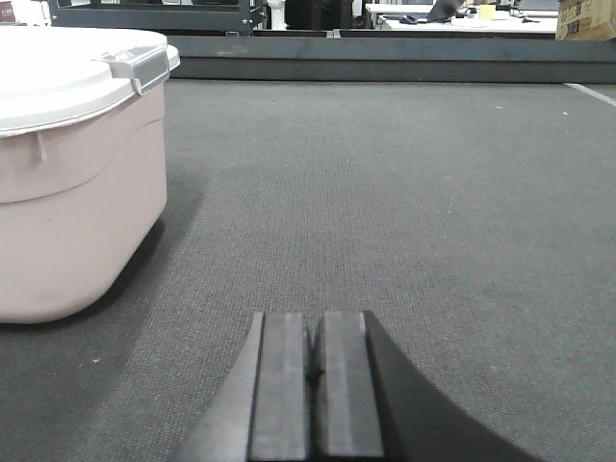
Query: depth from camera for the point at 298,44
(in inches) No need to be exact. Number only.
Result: 36
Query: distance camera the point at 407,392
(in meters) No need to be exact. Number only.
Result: 0.08
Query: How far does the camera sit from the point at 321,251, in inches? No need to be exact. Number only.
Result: 15
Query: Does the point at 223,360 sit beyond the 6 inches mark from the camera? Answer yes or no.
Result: yes
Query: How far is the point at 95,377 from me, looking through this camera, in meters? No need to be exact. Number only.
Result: 0.27
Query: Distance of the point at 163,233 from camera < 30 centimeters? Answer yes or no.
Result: no
